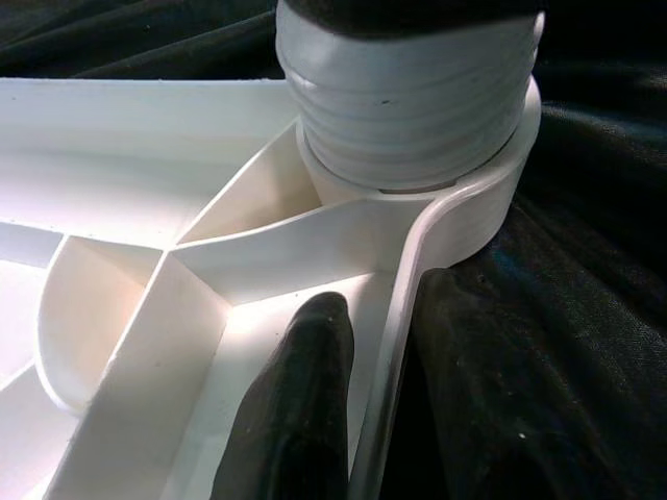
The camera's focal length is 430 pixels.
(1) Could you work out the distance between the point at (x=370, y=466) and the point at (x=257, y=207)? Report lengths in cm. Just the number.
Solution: 9
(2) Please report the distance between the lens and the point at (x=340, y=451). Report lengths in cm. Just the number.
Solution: 6
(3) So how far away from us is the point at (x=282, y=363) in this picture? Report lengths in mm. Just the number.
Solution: 70
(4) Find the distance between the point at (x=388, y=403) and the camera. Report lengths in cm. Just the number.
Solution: 8
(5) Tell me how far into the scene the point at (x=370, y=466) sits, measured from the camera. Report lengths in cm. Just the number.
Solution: 7
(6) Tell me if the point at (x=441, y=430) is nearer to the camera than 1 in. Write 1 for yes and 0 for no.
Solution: 0
